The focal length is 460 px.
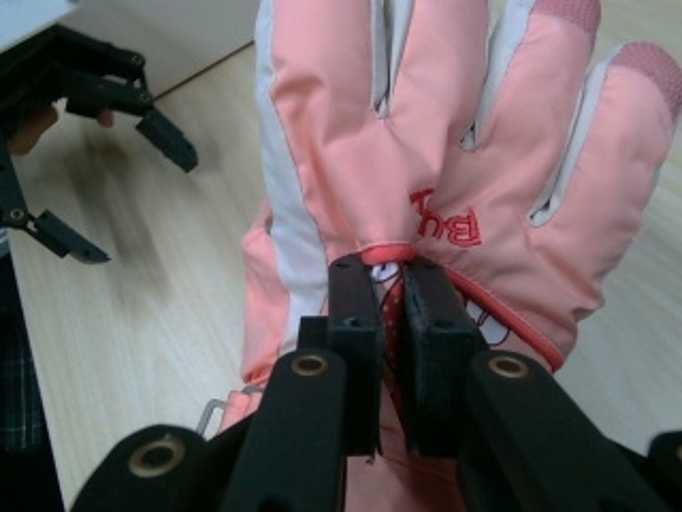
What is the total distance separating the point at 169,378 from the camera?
0.24 meters

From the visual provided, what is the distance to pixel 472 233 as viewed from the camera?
11.4cm

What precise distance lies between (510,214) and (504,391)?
62 millimetres

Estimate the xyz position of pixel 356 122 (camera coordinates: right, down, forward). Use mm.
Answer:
(4, -30, 104)

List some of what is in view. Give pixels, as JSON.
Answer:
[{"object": "pink glove", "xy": [440, 161]}]

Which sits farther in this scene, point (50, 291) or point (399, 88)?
point (50, 291)

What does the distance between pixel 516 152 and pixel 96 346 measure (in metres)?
0.25

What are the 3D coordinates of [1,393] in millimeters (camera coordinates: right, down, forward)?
(-263, 107, 353)

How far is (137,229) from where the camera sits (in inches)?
11.74

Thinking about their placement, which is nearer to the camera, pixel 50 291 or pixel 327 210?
pixel 327 210

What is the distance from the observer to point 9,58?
22.8 cm

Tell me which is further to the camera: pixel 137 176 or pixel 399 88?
pixel 137 176

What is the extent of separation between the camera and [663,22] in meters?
0.28

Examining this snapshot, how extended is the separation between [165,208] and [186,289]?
65 mm

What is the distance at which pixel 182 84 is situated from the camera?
1.169 feet

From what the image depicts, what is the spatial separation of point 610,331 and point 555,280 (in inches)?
4.95

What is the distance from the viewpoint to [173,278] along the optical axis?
0.899 ft

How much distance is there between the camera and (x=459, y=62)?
10.6cm
